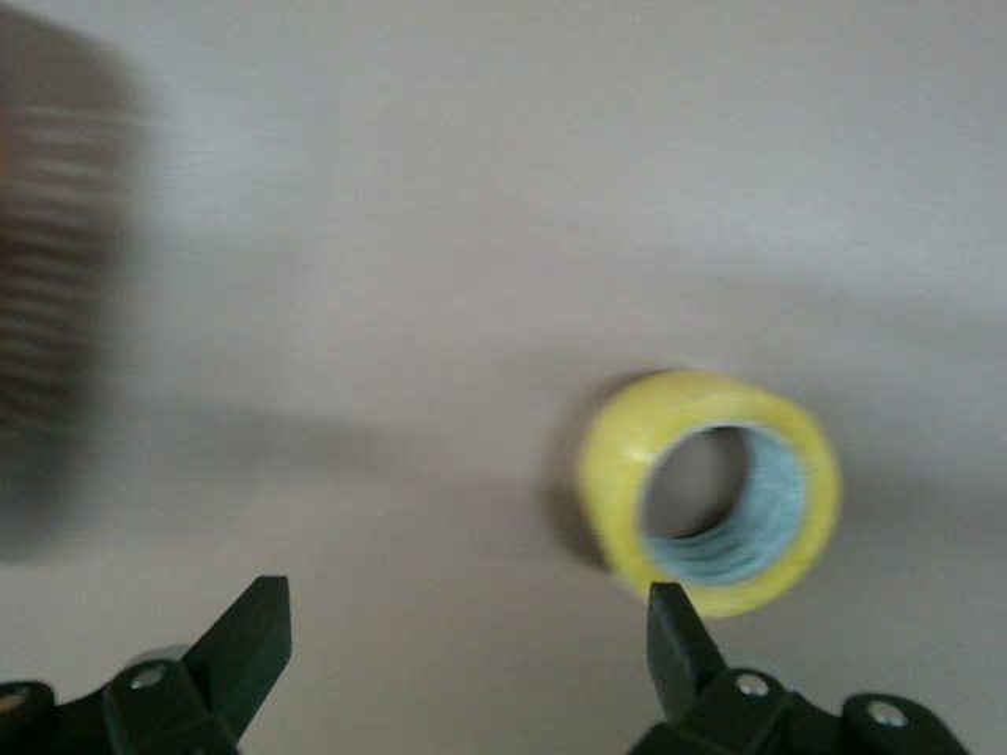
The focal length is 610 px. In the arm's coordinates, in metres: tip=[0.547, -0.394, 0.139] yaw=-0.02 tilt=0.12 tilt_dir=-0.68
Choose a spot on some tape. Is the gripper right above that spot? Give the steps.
Tape: at (749, 559)
Spot straight below the gripper: (460, 464)
Error right in the image ≈ 0.135 m
Error up in the image ≈ -0.043 m
Image right, in the arm's axes = (cos(yaw), sin(yaw)) = (cos(-0.02), sin(-0.02)) = (1.000, -0.020)
Image up, in the arm's axes = (-sin(yaw), cos(yaw)) = (0.020, 1.000)
Move = error right * image right + error up * image up = 0.135 * (1.000, -0.020) + (-0.043) * (0.020, 1.000) = (0.134, -0.046) m
Target = tip + move = (0.547, -0.394) + (0.134, -0.046) = (0.681, -0.440) m
Distance to move = sqrt(0.134^2 + (-0.046)^2) = 0.142 m
Lined up (within 0.02 m)? 0.142 >= 0.02, so no
